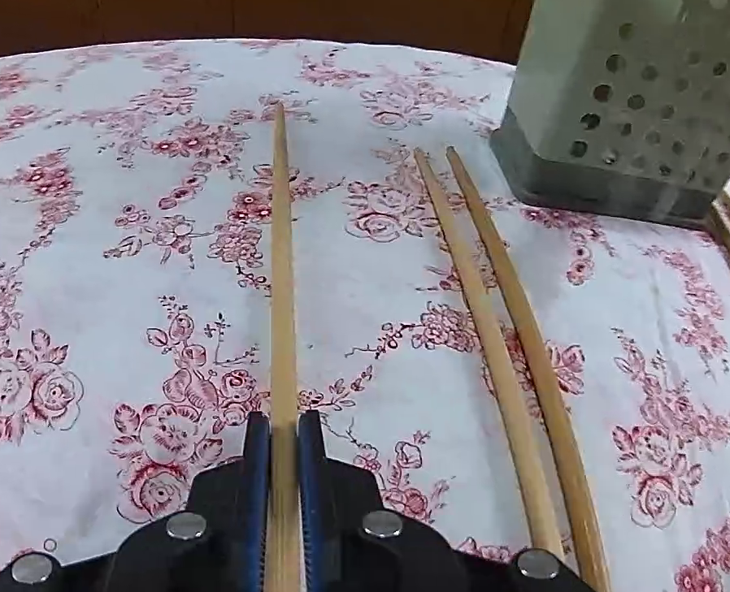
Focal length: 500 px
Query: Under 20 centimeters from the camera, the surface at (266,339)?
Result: yep
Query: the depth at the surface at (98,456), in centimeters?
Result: Approximately 11.4 centimeters.
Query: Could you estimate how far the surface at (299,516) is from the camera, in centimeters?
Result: Somewhere near 11.5 centimeters.
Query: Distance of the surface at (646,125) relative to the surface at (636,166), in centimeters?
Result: Looks like 2.2 centimeters.
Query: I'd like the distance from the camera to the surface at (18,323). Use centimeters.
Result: It's roughly 13.4 centimeters from the lens.
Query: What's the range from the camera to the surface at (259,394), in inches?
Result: 5.3 inches, roughly.
